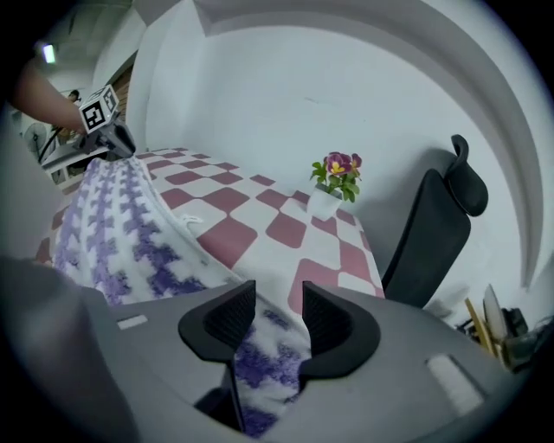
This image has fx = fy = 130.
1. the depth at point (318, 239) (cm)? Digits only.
23.6
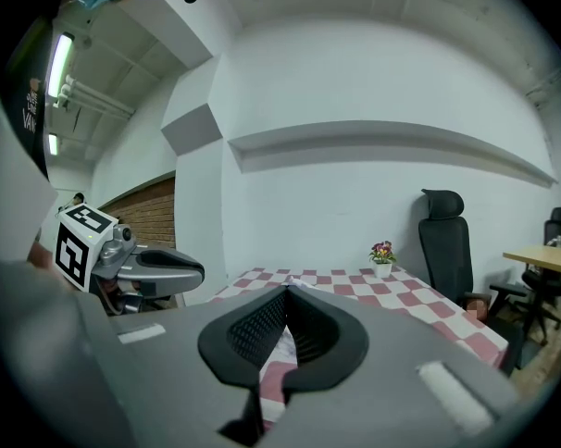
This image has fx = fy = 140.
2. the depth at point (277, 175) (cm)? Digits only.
79.1
